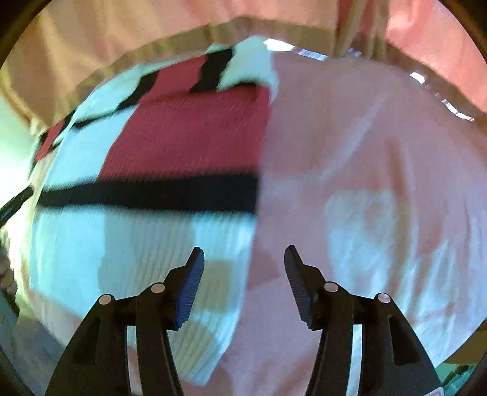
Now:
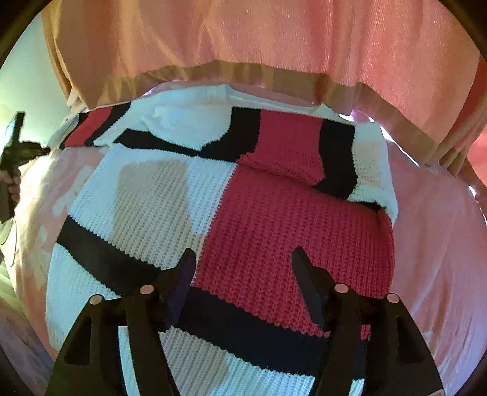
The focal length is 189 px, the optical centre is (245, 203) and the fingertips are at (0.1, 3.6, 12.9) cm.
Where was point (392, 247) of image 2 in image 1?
[267, 103]
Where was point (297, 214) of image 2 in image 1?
[182, 113]
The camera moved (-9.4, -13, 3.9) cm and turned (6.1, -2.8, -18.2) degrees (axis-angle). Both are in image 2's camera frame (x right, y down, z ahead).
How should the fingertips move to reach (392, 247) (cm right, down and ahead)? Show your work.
Same point in image 1: (267, 103)
Lens distortion: too large to triangulate
Estimated depth ≈ 16.0 cm
Right of the camera ≈ 16.6 cm
Down from the camera ≈ 4.9 cm
From the fingertips = (right, down, depth) - fingertips = (16.6, 4.9, 16.0) - (0.1, 3.6, 12.9) = (16.5, 1.3, 3.1) cm
Is that point where the fingertips would close? no
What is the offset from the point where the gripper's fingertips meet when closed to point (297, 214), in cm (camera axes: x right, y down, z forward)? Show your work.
Same point in image 1: (182, 113)
Lens distortion: too large to triangulate
Estimated depth ≈ 18.9 cm
Right of the camera ≈ 5.4 cm
Down from the camera ≈ 1.1 cm
From the fingertips = (right, down, depth) - fingertips = (5.4, 1.1, 18.9) - (0.1, 3.6, 12.9) = (5.3, -2.5, 6.0) cm
Is that point where the fingertips would close? no
